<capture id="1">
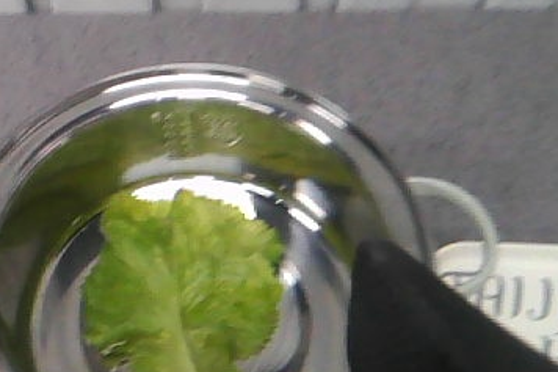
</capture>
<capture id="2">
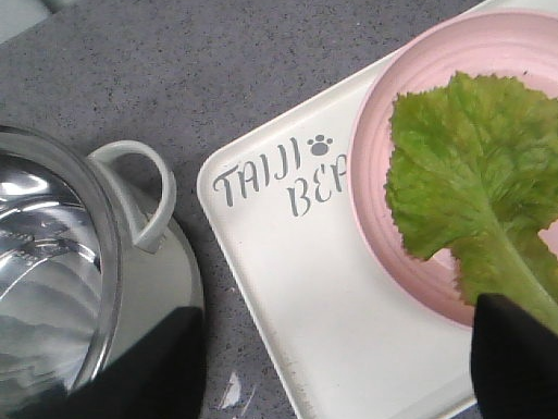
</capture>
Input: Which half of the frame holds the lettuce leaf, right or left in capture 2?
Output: right
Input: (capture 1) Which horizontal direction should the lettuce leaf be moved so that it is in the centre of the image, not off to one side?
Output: right
